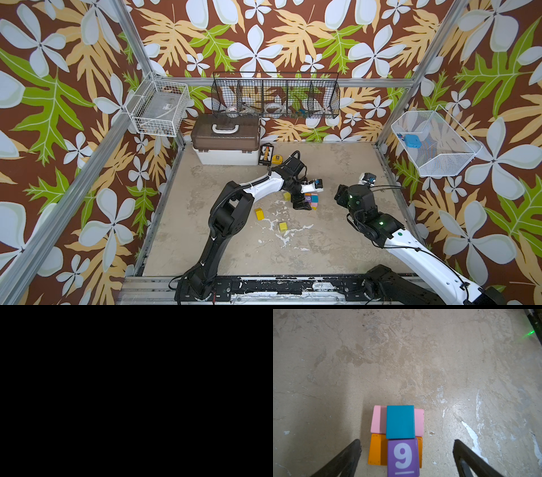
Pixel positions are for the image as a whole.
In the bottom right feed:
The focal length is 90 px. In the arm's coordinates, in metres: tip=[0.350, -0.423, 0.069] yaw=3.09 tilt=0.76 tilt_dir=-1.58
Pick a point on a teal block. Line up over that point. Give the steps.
Teal block: pixel (400, 421)
Spot straight below the gripper: (406, 446)
Gap right in the image ≈ -0.006 m
Gap up in the image ≈ 0.022 m
Image right, in the arm's axes = (cos(yaw), sin(yaw)) = (cos(3.09), sin(3.09)) = (-0.999, 0.052)
Image up, in the arm's axes = (-sin(yaw), cos(yaw)) = (-0.052, -0.999)
Move = gap right * image right + gap up * image up = -0.006 * (-0.999, 0.052) + 0.022 * (-0.052, -0.999) = (0.005, -0.022) m
New position = tip + move = (0.350, -0.423) + (0.005, -0.022) = (0.355, -0.445) m
Distance to move = sqrt(0.005^2 + (-0.022)^2) = 0.023 m
Already lined up (within 0.02 m)? 0.023 >= 0.02, so no
